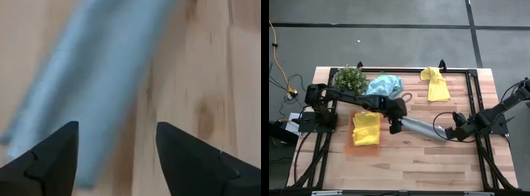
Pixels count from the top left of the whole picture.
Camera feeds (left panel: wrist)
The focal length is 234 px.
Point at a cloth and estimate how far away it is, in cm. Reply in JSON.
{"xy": [92, 69], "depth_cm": 19.4}
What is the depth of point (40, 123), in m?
0.178
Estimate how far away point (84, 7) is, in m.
0.204
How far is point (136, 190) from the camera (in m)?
0.183
